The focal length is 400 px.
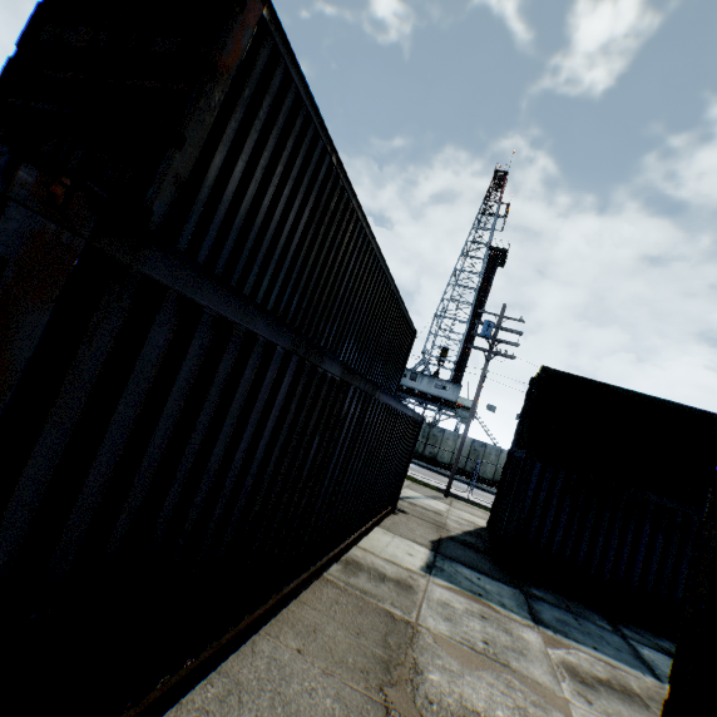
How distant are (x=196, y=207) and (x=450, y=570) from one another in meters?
8.37

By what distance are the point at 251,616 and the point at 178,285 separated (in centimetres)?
369

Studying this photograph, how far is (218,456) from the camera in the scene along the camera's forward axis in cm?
280

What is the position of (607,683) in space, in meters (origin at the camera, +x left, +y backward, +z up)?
(-3.66, -5.94, -4.77)

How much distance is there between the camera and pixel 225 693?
11.1 feet

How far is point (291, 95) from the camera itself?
4.60m

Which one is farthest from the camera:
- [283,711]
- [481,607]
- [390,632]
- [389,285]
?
[389,285]

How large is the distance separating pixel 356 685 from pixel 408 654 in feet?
3.57

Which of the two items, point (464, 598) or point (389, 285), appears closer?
point (464, 598)

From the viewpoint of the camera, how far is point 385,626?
538 centimetres

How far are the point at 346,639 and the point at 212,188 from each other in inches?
205

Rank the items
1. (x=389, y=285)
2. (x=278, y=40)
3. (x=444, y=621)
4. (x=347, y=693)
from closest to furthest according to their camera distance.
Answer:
(x=347, y=693), (x=278, y=40), (x=444, y=621), (x=389, y=285)

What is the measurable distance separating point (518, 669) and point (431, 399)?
3718 cm

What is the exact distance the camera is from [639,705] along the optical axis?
5.65 m

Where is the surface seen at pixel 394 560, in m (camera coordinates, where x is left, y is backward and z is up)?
(-0.70, -7.97, -3.97)

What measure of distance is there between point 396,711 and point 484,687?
151 cm

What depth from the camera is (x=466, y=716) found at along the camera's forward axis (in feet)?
13.6

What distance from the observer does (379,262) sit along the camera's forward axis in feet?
29.6

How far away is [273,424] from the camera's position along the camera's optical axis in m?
3.42

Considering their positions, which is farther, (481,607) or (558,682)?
(481,607)

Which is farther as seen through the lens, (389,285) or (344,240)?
(389,285)

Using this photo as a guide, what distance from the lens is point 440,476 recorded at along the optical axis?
99.1 ft

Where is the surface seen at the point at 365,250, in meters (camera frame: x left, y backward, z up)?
(-0.14, -8.11, 2.22)
